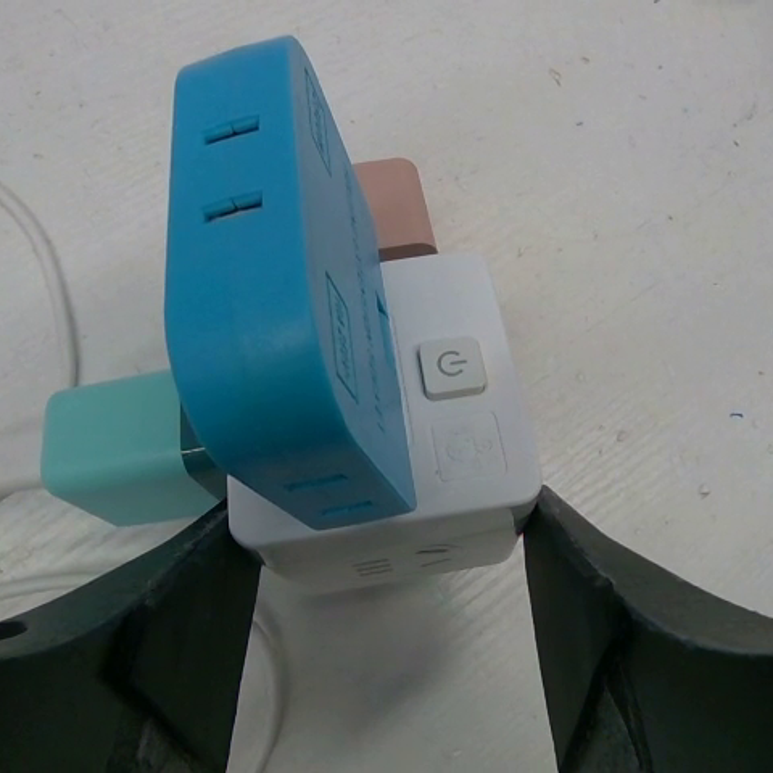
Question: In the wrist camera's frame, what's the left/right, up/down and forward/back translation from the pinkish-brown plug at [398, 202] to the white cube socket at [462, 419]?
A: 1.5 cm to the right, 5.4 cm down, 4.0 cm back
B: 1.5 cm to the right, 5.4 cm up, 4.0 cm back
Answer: A

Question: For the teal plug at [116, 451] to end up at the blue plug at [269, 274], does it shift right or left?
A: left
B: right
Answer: B

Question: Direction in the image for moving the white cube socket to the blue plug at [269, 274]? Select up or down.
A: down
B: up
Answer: B

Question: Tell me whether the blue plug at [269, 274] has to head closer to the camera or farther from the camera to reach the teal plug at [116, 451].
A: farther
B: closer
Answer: A

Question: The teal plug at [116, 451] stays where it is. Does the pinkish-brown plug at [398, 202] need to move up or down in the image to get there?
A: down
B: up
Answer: A

